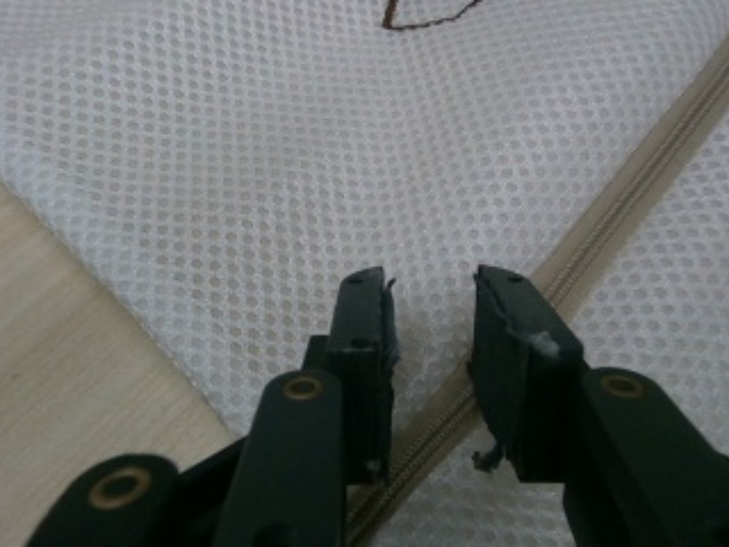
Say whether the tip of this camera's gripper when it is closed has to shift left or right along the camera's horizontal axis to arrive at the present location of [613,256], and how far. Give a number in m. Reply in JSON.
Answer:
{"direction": "right", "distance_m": 0.040}

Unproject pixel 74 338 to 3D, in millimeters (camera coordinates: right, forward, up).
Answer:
(-72, 127, -16)

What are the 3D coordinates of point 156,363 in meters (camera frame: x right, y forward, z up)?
(-0.045, 0.109, -0.020)

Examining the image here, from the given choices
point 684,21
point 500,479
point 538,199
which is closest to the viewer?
point 500,479

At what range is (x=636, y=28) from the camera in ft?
0.467

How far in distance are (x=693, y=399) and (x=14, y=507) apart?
0.151 metres

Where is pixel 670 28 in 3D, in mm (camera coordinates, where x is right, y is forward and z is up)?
(91, 141, 73)

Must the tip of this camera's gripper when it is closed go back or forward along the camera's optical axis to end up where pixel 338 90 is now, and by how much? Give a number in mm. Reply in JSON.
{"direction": "forward", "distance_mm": 30}

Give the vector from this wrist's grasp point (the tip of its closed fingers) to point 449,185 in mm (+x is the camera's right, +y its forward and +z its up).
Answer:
(5, 7, 29)

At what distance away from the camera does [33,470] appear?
11.8 centimetres

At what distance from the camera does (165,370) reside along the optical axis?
0.109 metres

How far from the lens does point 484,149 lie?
12.2 cm

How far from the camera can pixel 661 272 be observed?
3.97 inches

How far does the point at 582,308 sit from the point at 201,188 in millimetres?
93

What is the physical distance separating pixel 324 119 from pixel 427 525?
104mm

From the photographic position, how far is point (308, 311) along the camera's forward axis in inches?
4.34

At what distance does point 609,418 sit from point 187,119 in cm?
11.9

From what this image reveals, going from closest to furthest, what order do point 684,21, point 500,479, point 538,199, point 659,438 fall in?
1. point 659,438
2. point 500,479
3. point 538,199
4. point 684,21

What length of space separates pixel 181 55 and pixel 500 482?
0.132 meters

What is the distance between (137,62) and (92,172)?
0.111 ft

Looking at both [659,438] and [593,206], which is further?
[593,206]

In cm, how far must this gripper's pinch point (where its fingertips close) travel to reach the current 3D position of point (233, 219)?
5.2

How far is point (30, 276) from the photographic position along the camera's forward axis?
0.397ft

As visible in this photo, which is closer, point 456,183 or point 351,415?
point 351,415

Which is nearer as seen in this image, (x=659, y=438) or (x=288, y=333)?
(x=659, y=438)

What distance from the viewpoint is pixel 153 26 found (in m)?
0.138

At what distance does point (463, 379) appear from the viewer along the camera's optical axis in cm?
9.8
